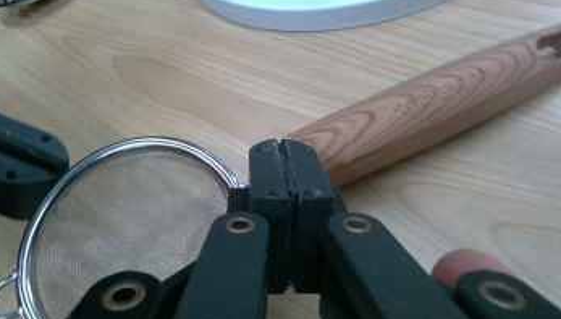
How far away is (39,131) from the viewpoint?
118mm

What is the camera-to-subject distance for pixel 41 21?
0.248m

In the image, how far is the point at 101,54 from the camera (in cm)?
20.7

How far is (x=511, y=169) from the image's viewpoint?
4.72 inches

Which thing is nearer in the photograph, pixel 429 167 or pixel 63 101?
pixel 429 167

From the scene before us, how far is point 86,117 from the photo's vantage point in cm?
17.7

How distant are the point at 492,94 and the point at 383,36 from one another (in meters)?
0.064

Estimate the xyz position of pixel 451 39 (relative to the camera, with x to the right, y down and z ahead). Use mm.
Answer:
(74, -52, 157)

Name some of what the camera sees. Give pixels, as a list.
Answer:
- strainer (128, 227)

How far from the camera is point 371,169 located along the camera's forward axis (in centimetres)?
11.8

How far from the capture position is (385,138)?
0.113 m

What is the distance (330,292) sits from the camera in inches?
2.91

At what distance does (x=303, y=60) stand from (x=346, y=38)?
0.94 inches

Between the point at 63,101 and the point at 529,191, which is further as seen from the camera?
the point at 63,101

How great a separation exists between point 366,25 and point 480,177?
9.2 centimetres

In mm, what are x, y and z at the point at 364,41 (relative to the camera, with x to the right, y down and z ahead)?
(39, -55, 167)

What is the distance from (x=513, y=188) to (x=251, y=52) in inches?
4.97

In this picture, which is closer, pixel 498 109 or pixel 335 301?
pixel 335 301
